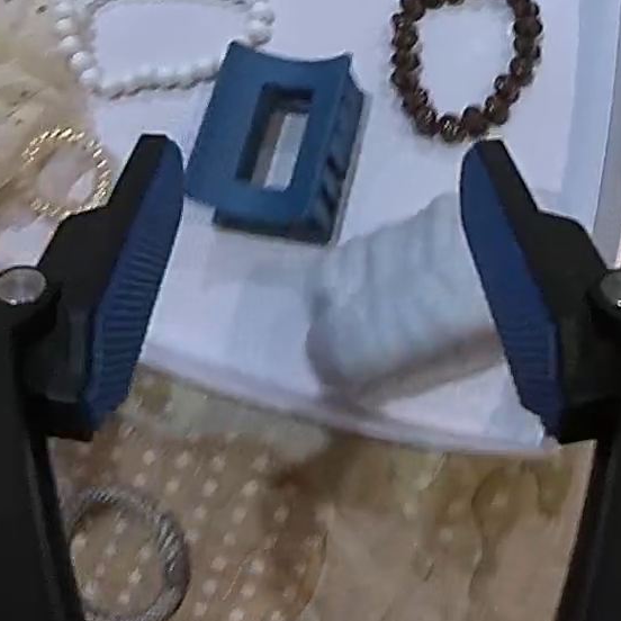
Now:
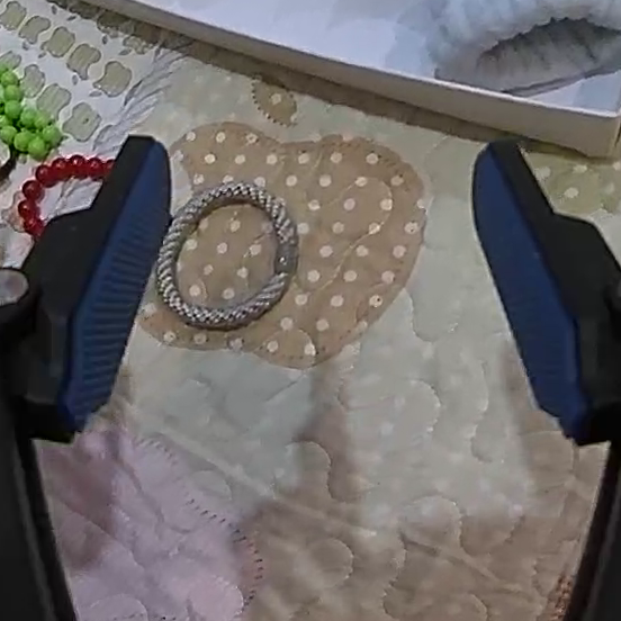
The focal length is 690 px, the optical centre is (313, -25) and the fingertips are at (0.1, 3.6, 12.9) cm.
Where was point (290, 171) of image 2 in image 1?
[170, 473]
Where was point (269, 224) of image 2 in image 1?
[155, 533]
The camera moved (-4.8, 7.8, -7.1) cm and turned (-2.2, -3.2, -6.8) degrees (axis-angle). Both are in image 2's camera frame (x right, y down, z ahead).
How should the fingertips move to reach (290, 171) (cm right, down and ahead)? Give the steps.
In image 1: (170, 473)
Lens distortion: too large to triangulate
Estimated depth ≈ 26.6 cm
Right of the camera ≈ -0.9 cm
Down from the camera ≈ 7.8 cm
From the fingertips = (right, down, depth) - fingertips = (-0.9, 7.8, 26.6) - (0.1, 3.6, 12.9) = (-1.0, 4.2, 13.7) cm
Between the fingers? no
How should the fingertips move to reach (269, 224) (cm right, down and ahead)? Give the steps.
In image 1: (155, 533)
Lens distortion: too large to triangulate
Estimated depth ≈ 25.5 cm
Right of the camera ≈ -1.7 cm
Down from the camera ≈ 9.6 cm
From the fingertips = (right, down, depth) - fingertips = (-1.7, 9.6, 25.5) - (0.1, 3.6, 12.9) = (-1.8, 6.0, 12.6) cm
Between the fingers? no
